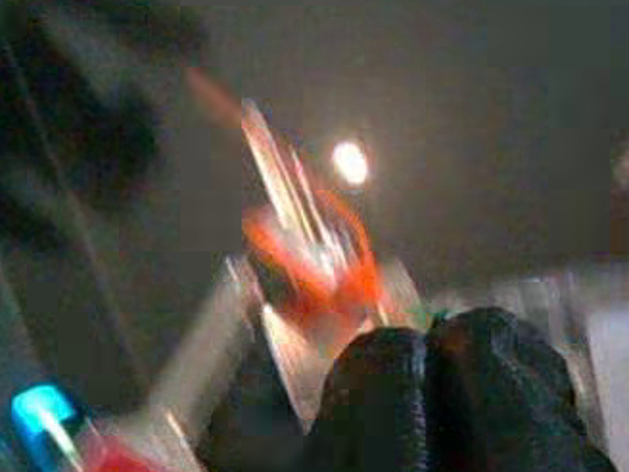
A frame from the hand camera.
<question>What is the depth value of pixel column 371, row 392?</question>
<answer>About 7.3 cm from the camera.</answer>
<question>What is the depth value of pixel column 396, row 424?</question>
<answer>About 6.8 cm from the camera.</answer>
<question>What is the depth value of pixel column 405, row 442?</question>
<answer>About 6.6 cm from the camera.</answer>
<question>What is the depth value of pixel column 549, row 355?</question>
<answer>About 8.6 cm from the camera.</answer>
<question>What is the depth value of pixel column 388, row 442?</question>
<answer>About 6.6 cm from the camera.</answer>
